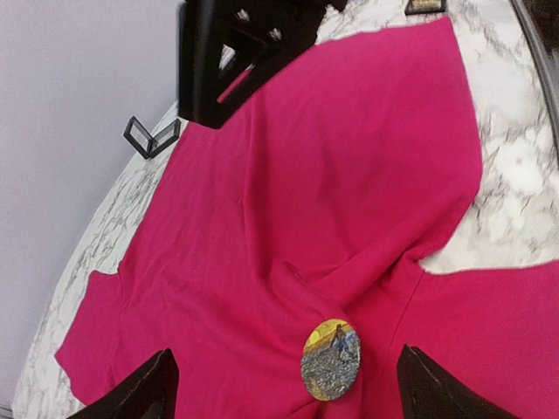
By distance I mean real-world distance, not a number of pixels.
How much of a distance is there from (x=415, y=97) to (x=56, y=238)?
0.672 m

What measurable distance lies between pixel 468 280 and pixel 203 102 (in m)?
0.187

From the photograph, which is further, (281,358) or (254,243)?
(254,243)

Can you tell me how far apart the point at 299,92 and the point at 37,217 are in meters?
0.552

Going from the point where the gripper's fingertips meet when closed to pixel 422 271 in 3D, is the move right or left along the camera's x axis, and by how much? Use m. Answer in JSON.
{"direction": "right", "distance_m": 0.089}

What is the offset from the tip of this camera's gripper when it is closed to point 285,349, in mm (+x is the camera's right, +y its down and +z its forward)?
(-1, 41, 98)

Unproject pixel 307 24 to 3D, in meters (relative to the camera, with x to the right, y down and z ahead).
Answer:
(0.012, -0.104, 0.137)

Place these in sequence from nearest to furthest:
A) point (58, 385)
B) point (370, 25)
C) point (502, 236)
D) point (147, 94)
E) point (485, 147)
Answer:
point (502, 236) → point (485, 147) → point (58, 385) → point (370, 25) → point (147, 94)

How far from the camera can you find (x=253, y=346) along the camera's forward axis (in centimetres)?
20.5

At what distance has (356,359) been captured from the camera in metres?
0.122

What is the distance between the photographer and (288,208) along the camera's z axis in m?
0.266

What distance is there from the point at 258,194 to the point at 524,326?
252 mm

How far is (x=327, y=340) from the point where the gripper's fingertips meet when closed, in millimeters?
55

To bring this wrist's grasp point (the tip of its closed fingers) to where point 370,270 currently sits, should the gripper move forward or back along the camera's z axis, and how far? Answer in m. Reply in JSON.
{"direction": "forward", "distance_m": 0.088}

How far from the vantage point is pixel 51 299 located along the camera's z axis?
45.5 cm

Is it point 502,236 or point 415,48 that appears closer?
point 502,236

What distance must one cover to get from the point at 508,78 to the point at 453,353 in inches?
10.73

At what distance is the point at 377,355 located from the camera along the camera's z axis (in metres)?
0.161

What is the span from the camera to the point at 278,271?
22.6cm

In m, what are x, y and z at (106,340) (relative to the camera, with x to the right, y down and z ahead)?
(-0.216, 0.153, 0.291)

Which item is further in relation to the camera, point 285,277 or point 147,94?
point 147,94

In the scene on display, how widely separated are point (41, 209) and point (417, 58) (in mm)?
698

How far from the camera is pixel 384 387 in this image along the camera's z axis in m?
0.148

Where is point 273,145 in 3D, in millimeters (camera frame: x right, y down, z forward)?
(-13, -80, 330)

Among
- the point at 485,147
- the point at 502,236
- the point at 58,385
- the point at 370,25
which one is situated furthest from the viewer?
the point at 370,25

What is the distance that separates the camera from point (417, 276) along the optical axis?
175mm

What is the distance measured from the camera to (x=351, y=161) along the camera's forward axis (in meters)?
0.261
